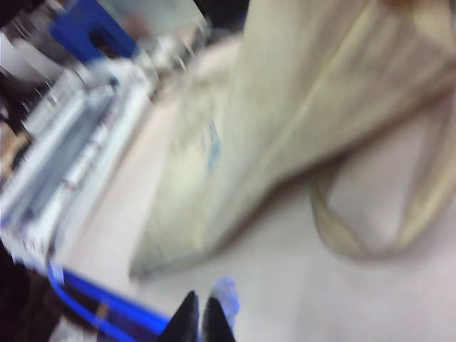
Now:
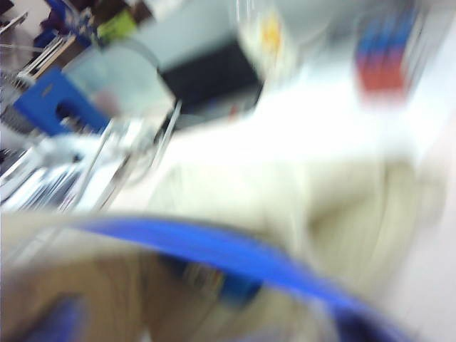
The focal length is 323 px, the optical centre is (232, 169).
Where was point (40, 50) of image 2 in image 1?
out of view
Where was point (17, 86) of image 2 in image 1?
[51, 15]
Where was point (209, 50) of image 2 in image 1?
out of view
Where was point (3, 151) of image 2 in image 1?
[44, 80]
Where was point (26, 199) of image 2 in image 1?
[69, 118]
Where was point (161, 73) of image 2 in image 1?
out of view
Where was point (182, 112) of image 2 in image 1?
[214, 26]
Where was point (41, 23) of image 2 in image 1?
out of view
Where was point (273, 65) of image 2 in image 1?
out of view
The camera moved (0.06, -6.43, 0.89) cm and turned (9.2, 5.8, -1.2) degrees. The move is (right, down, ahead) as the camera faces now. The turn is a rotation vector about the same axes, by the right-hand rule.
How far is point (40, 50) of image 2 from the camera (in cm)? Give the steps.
Same point in image 1: out of view, so can't triangulate
Depth by eye ≈ 353.5 cm
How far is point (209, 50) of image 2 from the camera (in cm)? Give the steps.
Same point in image 1: out of view, so can't triangulate
Depth by eye ≈ 59.8 cm
